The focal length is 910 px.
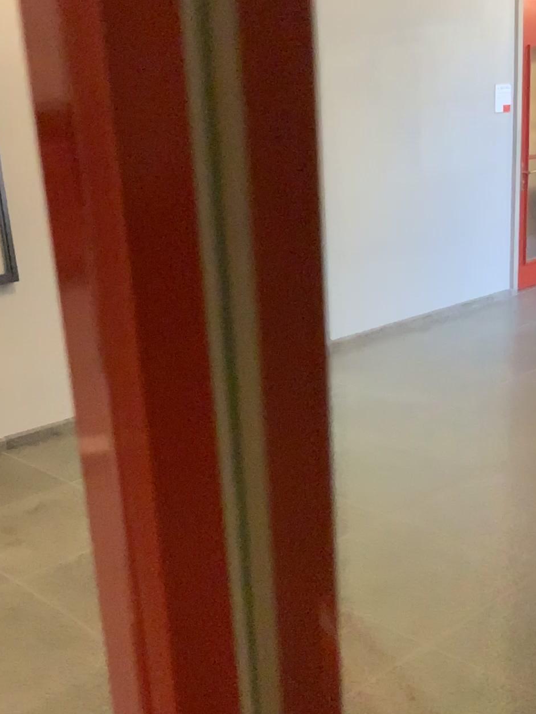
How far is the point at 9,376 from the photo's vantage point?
15.6ft

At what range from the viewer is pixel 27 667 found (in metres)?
2.75

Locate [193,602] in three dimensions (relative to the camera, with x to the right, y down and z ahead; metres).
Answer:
(-0.02, 0.07, 0.25)

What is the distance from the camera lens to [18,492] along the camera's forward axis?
4172 mm

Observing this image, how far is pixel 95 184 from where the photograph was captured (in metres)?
0.27

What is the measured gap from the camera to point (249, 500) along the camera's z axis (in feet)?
0.86

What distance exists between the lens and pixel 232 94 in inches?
9.3

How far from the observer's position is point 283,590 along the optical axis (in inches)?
10.4

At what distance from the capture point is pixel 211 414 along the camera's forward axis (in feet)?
0.82

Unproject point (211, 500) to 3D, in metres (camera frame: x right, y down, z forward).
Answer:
(-0.02, 0.04, 0.25)

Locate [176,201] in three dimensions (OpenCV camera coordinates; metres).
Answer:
(-0.02, -0.04, 0.22)

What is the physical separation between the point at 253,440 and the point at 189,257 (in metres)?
0.06

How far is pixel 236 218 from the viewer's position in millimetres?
239

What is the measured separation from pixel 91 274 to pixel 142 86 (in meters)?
0.12
